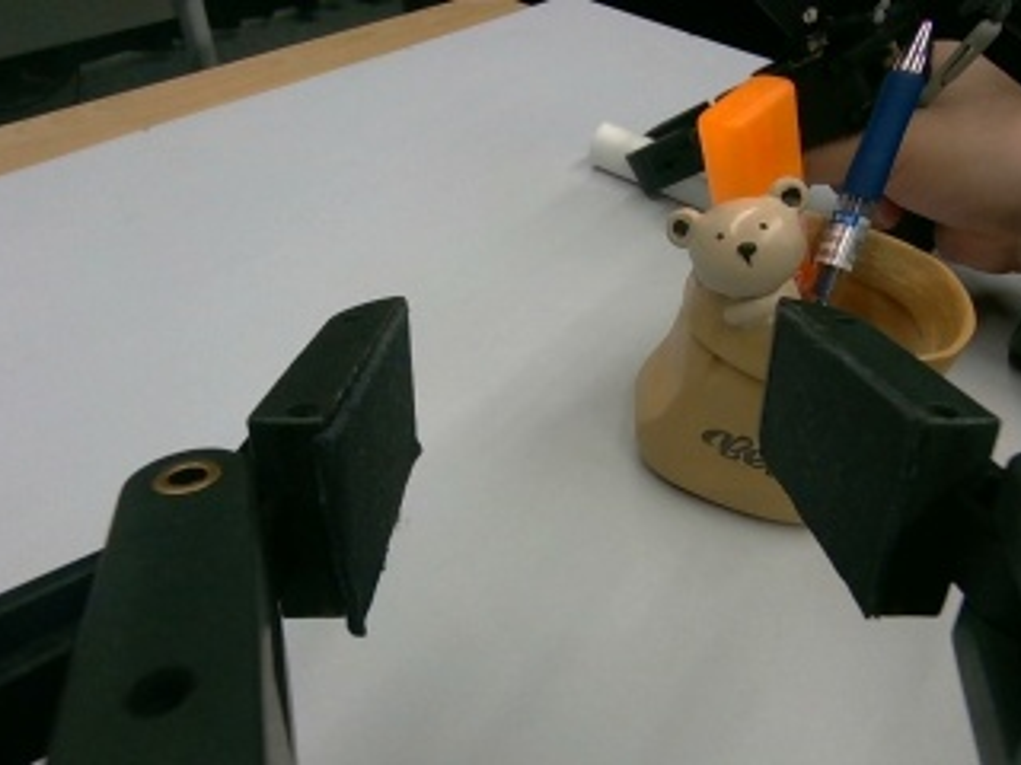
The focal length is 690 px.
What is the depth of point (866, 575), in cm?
8.4
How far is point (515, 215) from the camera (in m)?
0.350
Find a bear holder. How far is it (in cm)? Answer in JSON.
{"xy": [748, 240], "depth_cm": 16.7}
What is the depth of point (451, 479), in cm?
23.0
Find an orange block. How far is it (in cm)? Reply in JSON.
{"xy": [748, 122], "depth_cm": 17.3}
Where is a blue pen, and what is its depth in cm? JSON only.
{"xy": [901, 87], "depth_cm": 19.9}
